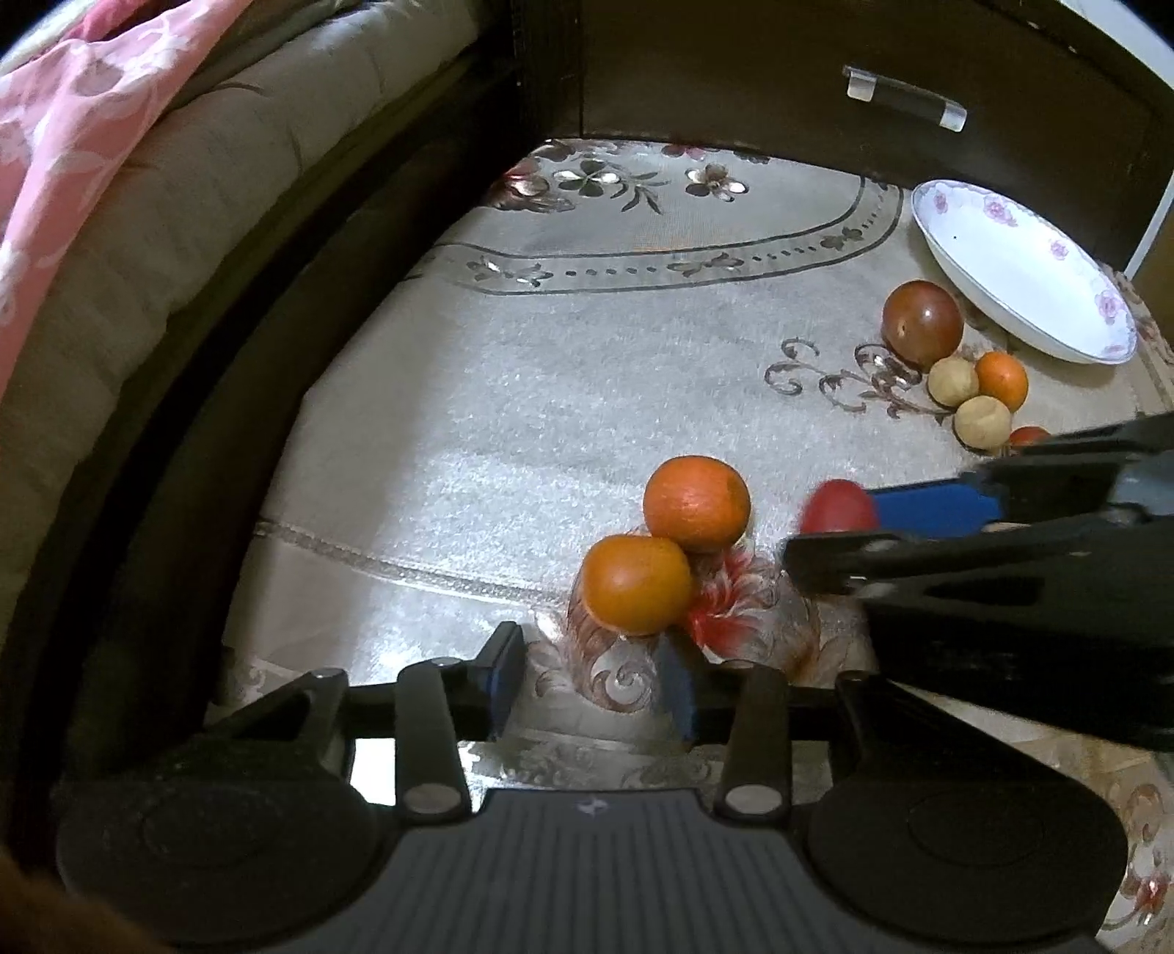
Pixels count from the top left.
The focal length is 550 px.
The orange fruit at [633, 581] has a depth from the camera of 0.147 m.
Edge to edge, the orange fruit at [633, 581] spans 0.032 m.
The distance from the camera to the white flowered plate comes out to 0.278 m.
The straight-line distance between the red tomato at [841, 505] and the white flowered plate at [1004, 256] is 0.310 m.
